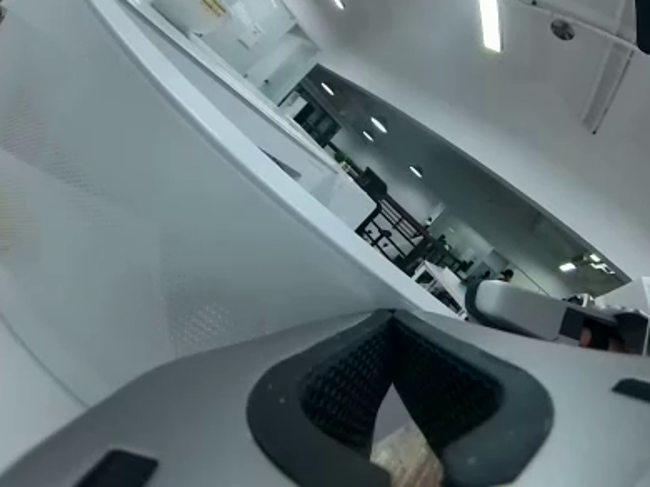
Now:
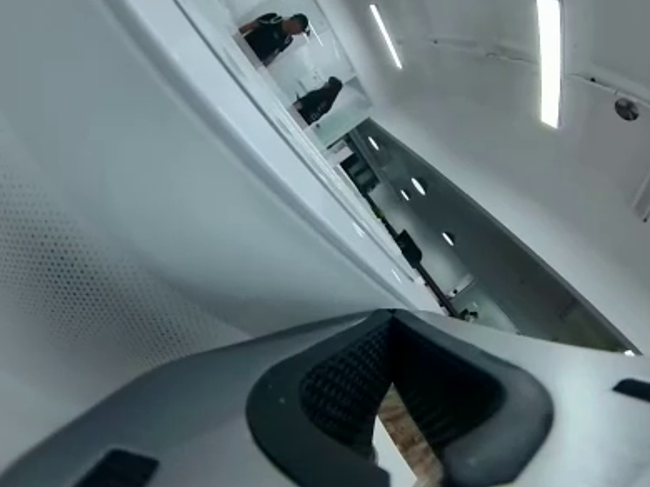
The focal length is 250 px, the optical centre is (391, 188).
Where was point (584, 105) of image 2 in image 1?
[523, 28]
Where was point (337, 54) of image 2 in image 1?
[274, 3]
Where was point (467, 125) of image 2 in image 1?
[417, 58]
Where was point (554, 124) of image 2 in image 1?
[497, 48]
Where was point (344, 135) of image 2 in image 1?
[295, 86]
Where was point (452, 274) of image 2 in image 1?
[424, 204]
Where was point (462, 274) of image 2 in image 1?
[434, 203]
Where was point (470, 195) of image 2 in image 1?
[428, 126]
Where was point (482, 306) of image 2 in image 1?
[457, 229]
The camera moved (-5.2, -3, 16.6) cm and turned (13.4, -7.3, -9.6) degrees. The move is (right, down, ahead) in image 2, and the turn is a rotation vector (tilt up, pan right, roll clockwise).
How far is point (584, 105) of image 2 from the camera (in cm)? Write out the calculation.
Same point in image 1: (523, 28)
Lens distortion: too large to triangulate
Depth ≈ 255.2 cm
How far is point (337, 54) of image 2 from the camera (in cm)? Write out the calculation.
Same point in image 1: (274, 3)
Lens distortion: too large to triangulate
Depth ≈ 490.6 cm
